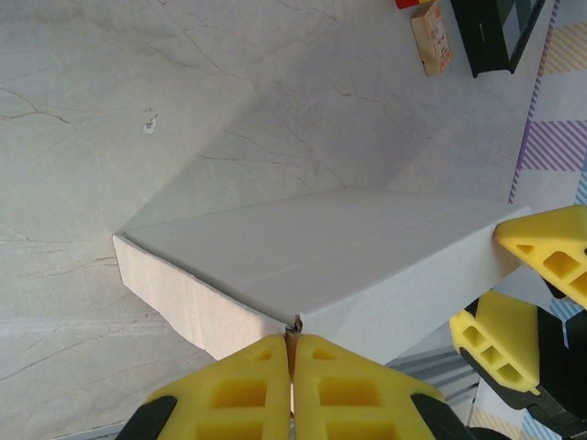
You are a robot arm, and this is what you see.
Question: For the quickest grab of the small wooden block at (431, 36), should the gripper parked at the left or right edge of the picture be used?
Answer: right

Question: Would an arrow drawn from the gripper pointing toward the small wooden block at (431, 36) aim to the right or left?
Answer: right

